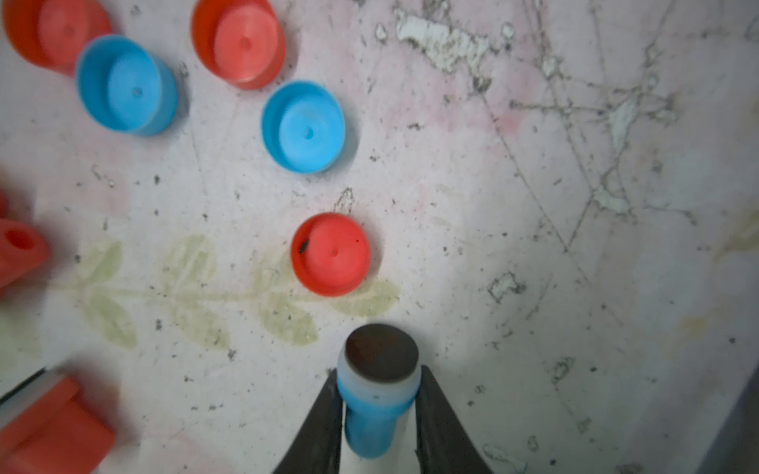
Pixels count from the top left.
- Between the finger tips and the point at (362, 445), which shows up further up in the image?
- the finger tips
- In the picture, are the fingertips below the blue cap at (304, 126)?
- yes
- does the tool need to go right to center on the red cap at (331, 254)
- no
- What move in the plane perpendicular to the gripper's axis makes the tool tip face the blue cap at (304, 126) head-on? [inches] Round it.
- left 1 inch; up 3 inches
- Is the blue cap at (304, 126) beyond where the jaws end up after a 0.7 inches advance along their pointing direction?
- yes
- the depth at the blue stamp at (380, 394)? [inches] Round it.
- ~3 inches
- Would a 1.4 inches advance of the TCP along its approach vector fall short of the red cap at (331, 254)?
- no
